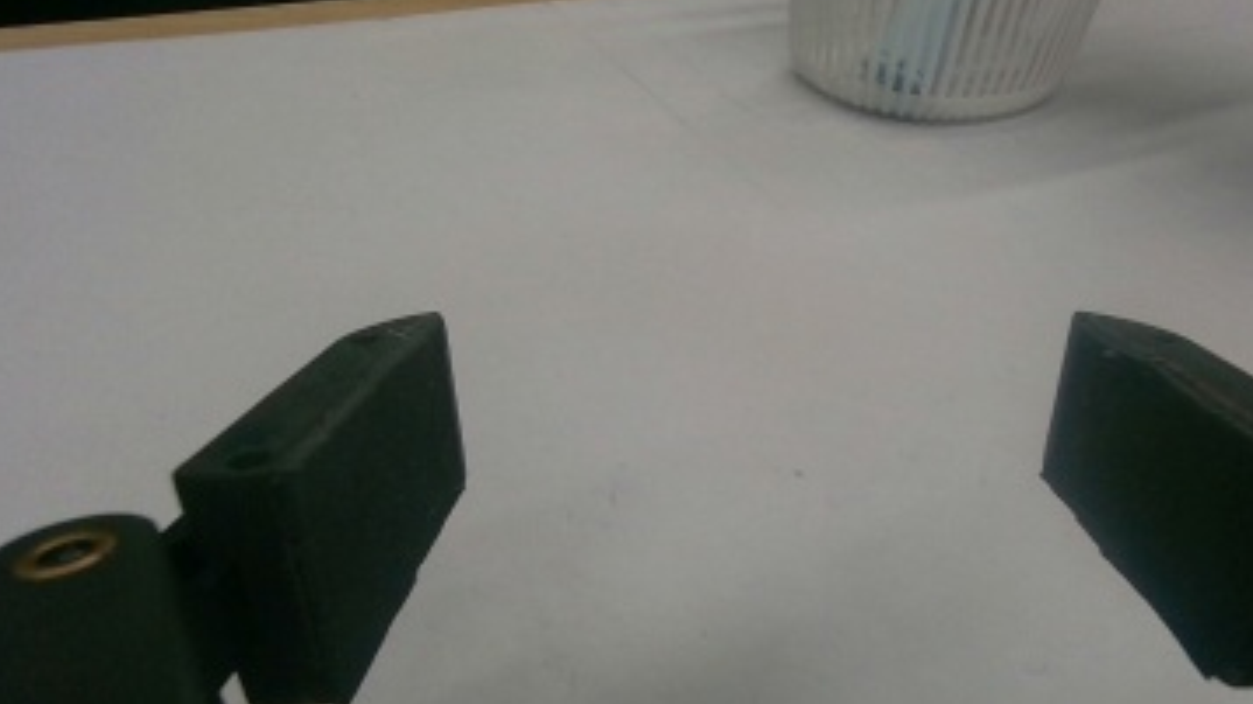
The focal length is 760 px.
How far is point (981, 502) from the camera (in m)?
0.172
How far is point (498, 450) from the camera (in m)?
0.172
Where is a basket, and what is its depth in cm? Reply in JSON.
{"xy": [939, 43], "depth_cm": 28.5}
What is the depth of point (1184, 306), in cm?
23.3
